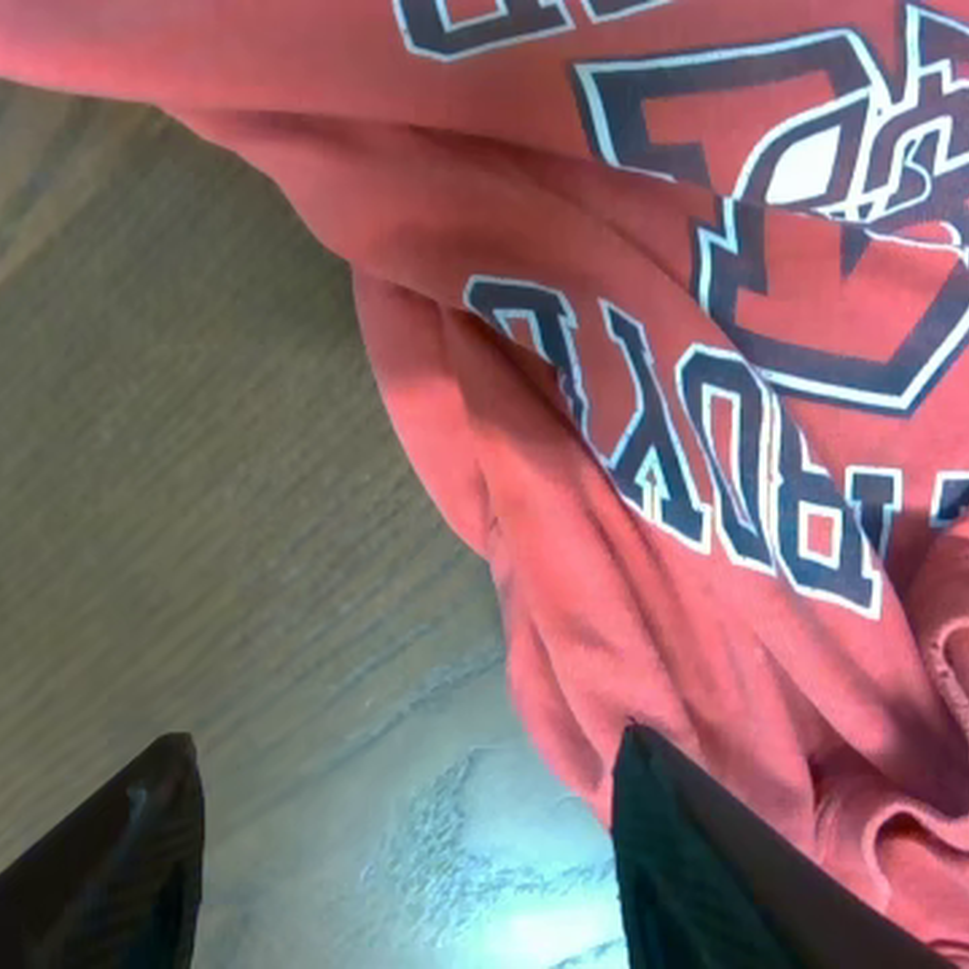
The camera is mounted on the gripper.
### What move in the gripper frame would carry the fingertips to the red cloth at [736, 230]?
Right 0.068m, up 0.044m, forward 0.111m.

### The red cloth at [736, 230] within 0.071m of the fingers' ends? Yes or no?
No.

